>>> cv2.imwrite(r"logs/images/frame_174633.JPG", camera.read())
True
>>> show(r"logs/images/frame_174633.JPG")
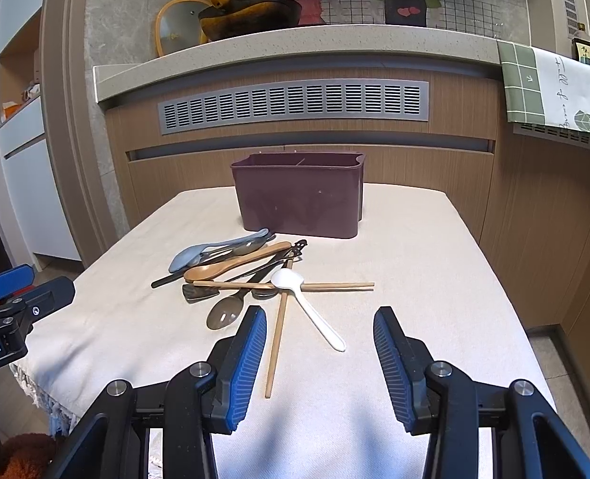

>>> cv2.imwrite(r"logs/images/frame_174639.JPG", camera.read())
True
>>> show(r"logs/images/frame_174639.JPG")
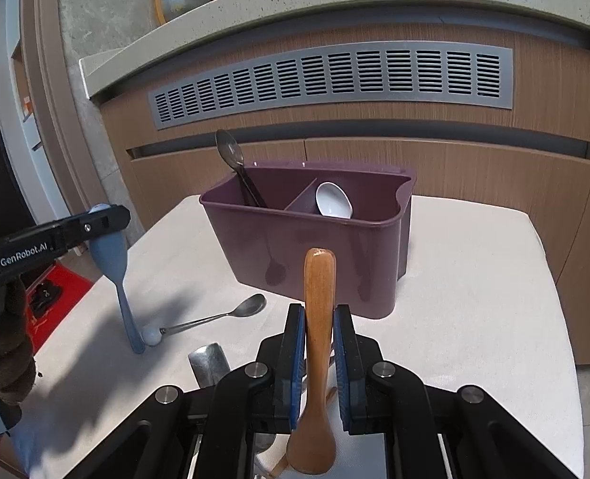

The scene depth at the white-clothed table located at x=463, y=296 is 9.4 inches.
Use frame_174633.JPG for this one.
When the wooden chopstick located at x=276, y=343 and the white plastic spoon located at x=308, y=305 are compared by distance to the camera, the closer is the wooden chopstick.
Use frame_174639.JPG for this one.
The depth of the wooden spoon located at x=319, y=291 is 4.6 inches.
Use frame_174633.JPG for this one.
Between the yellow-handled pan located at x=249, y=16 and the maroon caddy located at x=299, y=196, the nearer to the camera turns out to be the maroon caddy.
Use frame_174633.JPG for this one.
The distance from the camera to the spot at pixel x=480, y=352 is 8.1 inches.
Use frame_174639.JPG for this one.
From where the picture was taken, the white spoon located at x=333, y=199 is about 10.4 inches away.
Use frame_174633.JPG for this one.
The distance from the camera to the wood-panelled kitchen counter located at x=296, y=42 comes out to 17.8 inches.
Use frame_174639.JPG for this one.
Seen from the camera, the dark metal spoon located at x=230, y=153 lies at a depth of 12.0 inches.
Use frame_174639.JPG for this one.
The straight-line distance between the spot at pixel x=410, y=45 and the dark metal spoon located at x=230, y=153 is 9.8 inches.
